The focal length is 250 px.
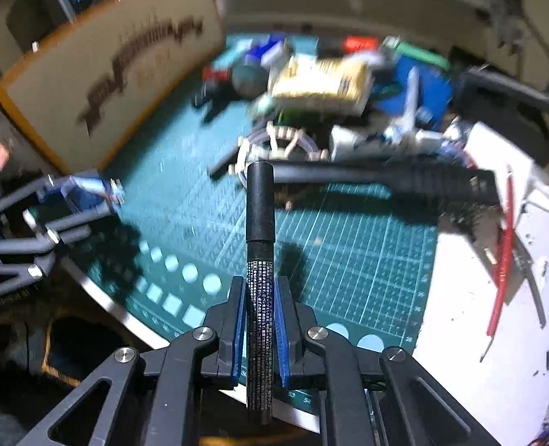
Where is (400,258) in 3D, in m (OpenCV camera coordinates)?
(0.083, 0.023, 0.151)

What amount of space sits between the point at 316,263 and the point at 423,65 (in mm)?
267

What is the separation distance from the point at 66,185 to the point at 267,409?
203 millimetres

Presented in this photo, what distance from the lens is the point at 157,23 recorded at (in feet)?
0.72

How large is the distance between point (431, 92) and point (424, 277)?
19.4 cm

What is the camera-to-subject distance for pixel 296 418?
4.48 inches

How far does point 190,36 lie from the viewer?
281mm

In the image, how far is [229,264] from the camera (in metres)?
0.16

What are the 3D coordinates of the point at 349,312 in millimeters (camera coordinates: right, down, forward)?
(45, 53, 140)

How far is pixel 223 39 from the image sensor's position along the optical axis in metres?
0.35

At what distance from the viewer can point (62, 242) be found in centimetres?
12.4

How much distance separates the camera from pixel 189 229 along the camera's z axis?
0.18 metres

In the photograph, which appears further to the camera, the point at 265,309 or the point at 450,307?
the point at 450,307

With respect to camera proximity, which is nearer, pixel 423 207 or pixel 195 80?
pixel 423 207

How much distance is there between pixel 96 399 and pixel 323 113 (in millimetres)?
222

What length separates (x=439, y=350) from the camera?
0.393 ft

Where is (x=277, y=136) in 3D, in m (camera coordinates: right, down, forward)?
(0.003, -0.070, 0.197)

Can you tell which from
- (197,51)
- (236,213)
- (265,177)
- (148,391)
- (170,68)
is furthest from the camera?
(197,51)

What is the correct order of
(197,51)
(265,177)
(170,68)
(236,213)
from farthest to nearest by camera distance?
1. (197,51)
2. (170,68)
3. (236,213)
4. (265,177)

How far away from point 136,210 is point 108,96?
0.15 metres

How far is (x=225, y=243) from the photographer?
171 millimetres

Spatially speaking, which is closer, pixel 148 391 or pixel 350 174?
pixel 148 391

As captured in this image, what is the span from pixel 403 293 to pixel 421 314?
0.02 metres
